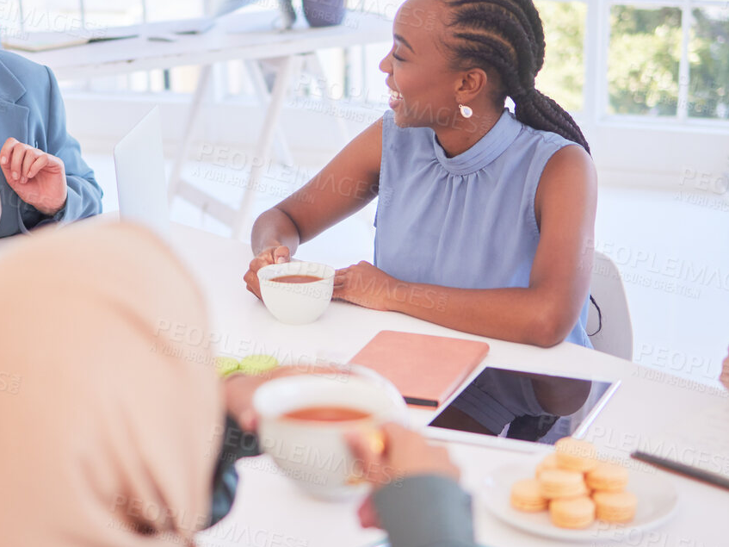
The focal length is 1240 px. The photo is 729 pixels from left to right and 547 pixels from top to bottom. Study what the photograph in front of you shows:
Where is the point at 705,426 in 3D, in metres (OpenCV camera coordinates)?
(0.40, 0.18, 1.49)

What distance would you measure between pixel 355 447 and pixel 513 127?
1.22 m

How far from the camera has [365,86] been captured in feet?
20.8

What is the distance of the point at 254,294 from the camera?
6.50ft

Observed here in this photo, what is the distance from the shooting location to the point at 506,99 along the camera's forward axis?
2289 millimetres

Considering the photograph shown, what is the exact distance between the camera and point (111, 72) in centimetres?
391

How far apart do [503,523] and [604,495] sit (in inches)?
4.1

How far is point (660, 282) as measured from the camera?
14.5 ft

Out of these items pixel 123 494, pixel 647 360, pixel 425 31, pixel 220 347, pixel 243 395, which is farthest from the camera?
pixel 647 360

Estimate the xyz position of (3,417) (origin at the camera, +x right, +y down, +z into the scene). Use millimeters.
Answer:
(-212, 84, 711)

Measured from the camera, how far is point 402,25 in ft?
7.07

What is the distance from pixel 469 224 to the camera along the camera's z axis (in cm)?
222

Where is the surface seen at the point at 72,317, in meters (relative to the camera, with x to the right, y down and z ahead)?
(-0.17, 0.03, 0.71)

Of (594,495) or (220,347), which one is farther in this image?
(220,347)

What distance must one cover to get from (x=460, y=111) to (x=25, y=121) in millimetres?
866

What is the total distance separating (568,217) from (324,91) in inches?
123

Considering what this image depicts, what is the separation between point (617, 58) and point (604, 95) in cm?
17

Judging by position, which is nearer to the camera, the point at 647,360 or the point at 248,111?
the point at 647,360

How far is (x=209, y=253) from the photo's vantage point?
2215mm

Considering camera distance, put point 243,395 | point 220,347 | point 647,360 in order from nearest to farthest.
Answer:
point 243,395 → point 220,347 → point 647,360

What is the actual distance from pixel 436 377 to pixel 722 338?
8.21ft

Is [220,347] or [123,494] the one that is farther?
[220,347]

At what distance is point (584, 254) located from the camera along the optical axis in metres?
1.95
